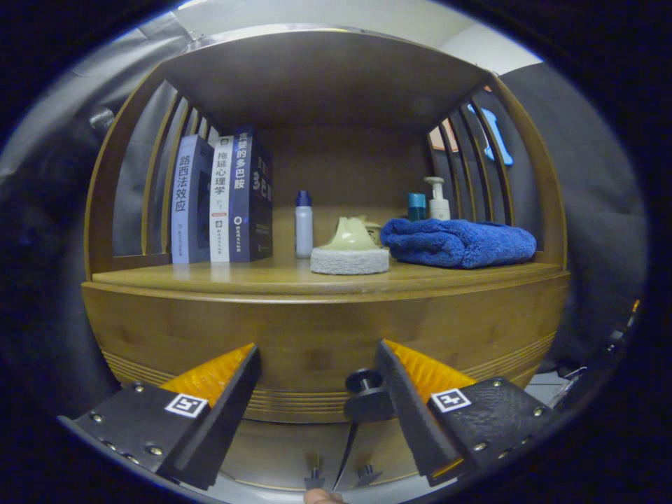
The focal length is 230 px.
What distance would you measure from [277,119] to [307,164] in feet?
0.511

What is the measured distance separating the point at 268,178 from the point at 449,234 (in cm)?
38.0

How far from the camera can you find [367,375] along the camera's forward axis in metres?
0.136

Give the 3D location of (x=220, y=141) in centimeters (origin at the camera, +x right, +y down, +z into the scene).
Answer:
(-19.4, -22.5, 31.6)

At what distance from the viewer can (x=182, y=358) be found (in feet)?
0.424

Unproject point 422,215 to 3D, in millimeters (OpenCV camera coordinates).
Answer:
(177, -85, 440)

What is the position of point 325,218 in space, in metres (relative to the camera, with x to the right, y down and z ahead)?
(-0.023, -0.086, 0.499)

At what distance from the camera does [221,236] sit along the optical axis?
12.69 inches

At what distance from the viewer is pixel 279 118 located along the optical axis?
441 millimetres

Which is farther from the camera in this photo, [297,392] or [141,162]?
[141,162]

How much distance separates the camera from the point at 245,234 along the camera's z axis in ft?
1.072

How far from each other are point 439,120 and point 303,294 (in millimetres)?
550

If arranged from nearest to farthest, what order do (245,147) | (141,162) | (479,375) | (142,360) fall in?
(142,360) → (479,375) → (245,147) → (141,162)

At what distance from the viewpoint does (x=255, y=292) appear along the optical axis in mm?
141

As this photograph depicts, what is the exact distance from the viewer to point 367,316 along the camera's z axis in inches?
5.47

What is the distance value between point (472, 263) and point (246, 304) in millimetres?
198

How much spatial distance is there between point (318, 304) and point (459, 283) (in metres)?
0.108

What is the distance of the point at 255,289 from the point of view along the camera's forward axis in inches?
5.58

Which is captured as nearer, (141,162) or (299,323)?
(299,323)

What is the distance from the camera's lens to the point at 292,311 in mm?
135

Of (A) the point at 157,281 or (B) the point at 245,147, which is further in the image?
(B) the point at 245,147

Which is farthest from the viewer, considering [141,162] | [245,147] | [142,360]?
[141,162]
